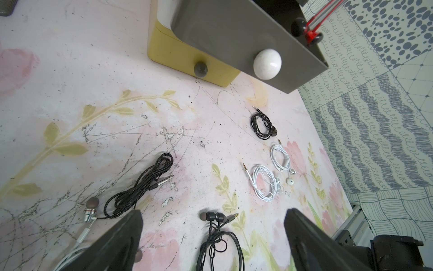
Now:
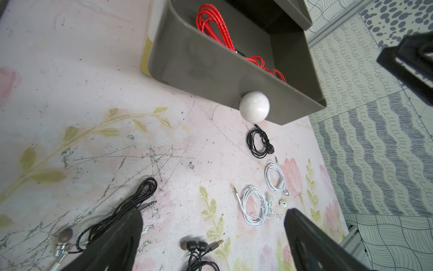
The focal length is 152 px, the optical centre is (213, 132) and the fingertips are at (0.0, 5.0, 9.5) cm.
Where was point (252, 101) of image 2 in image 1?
[266, 55]
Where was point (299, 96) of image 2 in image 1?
[306, 53]
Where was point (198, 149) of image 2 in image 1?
[207, 130]
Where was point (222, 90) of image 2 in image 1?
[238, 47]
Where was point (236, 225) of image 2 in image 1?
[249, 200]
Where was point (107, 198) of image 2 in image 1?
[127, 171]
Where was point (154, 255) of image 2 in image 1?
[175, 226]
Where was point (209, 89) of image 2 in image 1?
[228, 46]
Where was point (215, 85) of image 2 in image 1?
[233, 41]
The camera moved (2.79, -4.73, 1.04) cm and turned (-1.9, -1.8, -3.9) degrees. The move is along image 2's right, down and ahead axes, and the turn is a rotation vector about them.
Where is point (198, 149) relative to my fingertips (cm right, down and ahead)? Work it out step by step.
In image 1: (207, 130)
Lens distortion: small
With the camera's turn undone = (207, 130) rotated by (1.9, 1.8, 3.9) degrees = (212, 125)
Parallax in y = 125 - 149 = -24 px
Pixels from centre = 125 - 132 = -7 px
Depth = (focal length × move down - pixels from centre × move ahead) / parallax = (152 × (-4.73) - (-7) × 1.04) / (-24) = (-718.96 - (-7.28)) / (-24) = -711.68 / (-24) = 29.7 cm
Right of the camera = (x - centre x) × depth / focal length = (198 - 213) × 29.7 / 152 = -2.9 cm
Down from the camera = (y - centre y) × depth / focal length = (149 - 132) × 29.7 / 152 = 3.3 cm
From the fingertips = (right, down, depth) - fingertips = (-2.9, 3.3, 29.7) - (0.0, 5.0, 9.5) = (-2.9, -1.7, 20.2) cm
Between the fingers? no
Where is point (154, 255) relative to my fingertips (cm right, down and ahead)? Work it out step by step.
In image 1: (175, 226)
Lens distortion: small
With the camera's turn undone = (175, 226) rotated by (1.9, 1.8, 3.9) degrees = (175, 216)
Parallax in y = 216 - 255 = -39 px
Pixels from centre = 216 - 132 = 84 px
Depth = (focal length × move down - pixels from centre × move ahead) / parallax = (152 × (-4.73) - 84 × 1.04) / (-39) = (-718.96 - 87.36) / (-39) = -806.32 / (-39) = 20.7 cm
Right of the camera ≈ -8.1 cm
Down from the camera ≈ 15.8 cm
From the fingertips = (right, down, depth) - fingertips = (-8.1, 15.8, 20.7) - (0.0, 5.0, 9.5) = (-8.1, 10.8, 11.2) cm
Between the fingers? no
